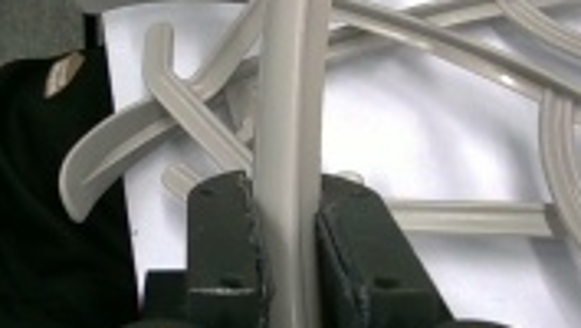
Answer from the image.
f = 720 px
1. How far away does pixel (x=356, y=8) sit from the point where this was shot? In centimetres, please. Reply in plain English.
Pixel (x=356, y=8) sits 25.0 centimetres from the camera.
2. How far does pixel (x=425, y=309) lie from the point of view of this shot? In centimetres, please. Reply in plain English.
In this image, the depth of pixel (x=425, y=309) is roughly 7.5 centimetres.
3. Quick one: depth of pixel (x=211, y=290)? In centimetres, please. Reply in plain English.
From the viewpoint of this photo, pixel (x=211, y=290) is 7.3 centimetres away.
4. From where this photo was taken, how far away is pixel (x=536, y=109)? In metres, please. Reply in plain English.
The estimated depth of pixel (x=536, y=109) from the camera is 0.251 metres.
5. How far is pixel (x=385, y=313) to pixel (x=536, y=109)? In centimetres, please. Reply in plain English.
Pixel (x=385, y=313) and pixel (x=536, y=109) sit about 19.4 centimetres from each other.
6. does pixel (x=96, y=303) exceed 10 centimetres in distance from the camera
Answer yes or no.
yes
